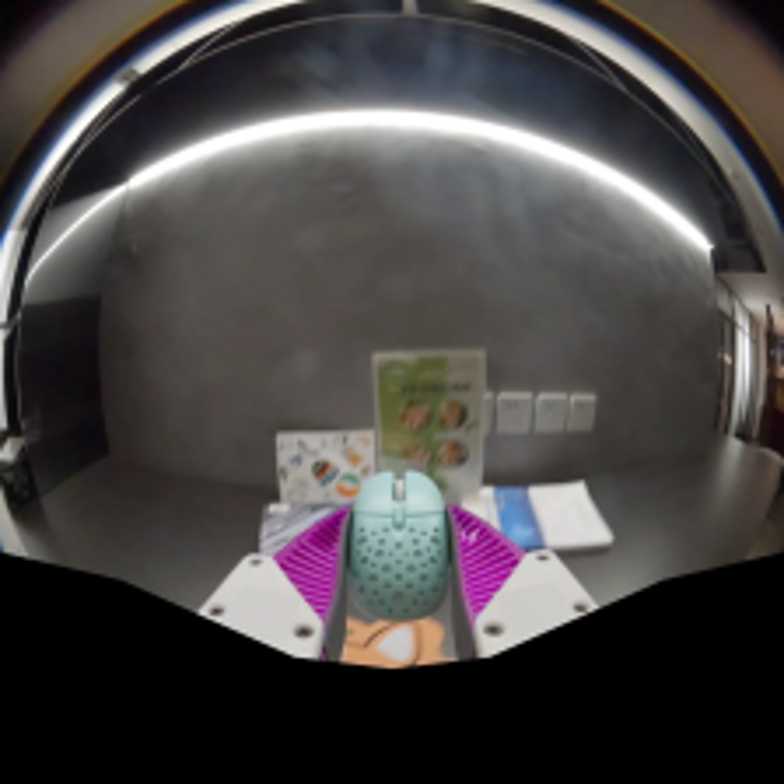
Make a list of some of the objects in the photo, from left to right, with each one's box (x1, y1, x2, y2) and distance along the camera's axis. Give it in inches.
- orange mouse pad: [343, 598, 455, 668]; 10.3 in
- green menu sign: [374, 350, 486, 504]; 22.8 in
- blue and white booklet: [466, 483, 612, 553]; 19.9 in
- white wall socket: [497, 392, 532, 434]; 26.0 in
- white wall socket: [536, 392, 570, 434]; 26.1 in
- white wall socket: [567, 392, 598, 434]; 26.1 in

